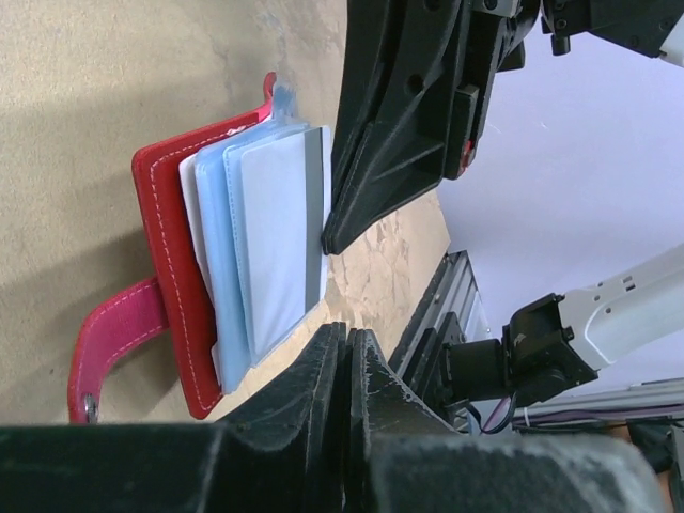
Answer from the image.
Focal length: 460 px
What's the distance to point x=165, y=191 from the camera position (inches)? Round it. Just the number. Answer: 5
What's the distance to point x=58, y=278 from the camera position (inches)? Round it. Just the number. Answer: 6
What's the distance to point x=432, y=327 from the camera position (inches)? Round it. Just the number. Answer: 20
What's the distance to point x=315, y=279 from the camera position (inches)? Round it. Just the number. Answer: 8
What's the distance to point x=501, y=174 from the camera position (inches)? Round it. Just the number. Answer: 27
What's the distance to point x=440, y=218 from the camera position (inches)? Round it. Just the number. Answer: 27
